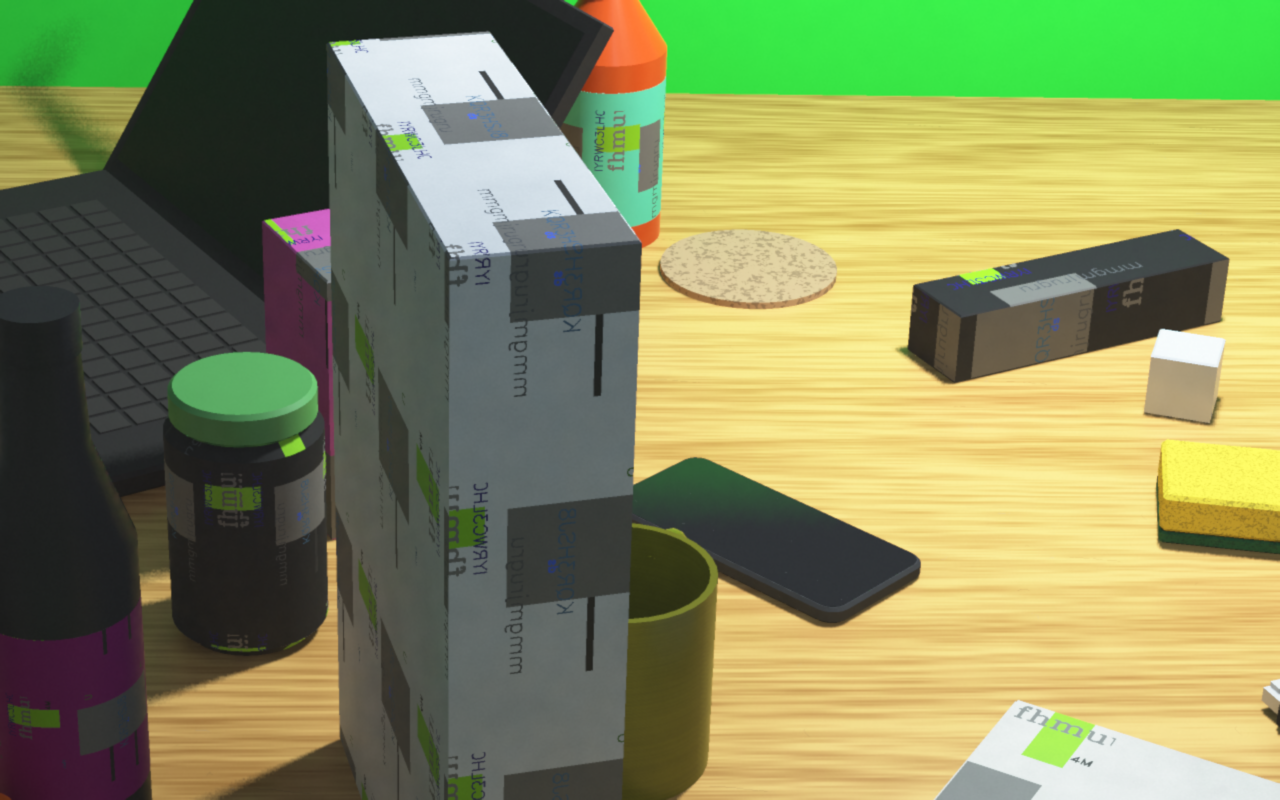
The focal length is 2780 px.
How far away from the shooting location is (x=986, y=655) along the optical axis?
1.202 metres

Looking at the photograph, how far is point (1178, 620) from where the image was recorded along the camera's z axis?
123.4cm

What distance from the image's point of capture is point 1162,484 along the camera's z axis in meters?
1.301

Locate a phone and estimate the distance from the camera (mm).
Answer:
(774, 540), 1269 mm

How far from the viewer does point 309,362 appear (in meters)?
1.251

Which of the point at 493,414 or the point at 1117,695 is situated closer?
the point at 493,414

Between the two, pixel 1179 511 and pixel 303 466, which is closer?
pixel 303 466

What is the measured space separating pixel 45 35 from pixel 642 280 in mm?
465

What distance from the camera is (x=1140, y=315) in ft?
4.857

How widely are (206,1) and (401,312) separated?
73.8 centimetres

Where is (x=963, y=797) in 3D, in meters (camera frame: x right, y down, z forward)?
(0.125, 0.153, 1.072)

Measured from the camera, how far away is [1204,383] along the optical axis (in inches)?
54.93

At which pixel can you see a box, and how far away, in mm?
(1066, 304), 1451 mm

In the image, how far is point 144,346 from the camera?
4.642 ft

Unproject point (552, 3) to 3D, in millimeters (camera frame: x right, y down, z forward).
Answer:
(-43, -196, 1375)

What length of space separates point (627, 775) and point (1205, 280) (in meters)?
0.552

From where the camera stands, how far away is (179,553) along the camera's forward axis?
1167 millimetres

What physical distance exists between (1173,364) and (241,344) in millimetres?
472
